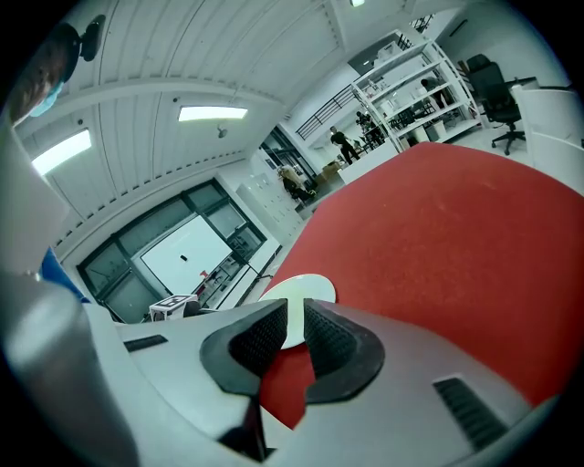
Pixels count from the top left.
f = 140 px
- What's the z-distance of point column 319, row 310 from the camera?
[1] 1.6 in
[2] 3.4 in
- 2
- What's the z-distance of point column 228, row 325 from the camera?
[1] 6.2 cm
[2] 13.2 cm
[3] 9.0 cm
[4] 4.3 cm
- 1
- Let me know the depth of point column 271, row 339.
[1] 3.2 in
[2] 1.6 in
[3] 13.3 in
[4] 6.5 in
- 1
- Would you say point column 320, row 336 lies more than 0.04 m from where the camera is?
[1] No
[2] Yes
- 2
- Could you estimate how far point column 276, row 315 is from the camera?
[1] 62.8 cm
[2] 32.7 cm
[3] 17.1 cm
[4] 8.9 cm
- 4
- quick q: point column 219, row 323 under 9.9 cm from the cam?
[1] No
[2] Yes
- 2
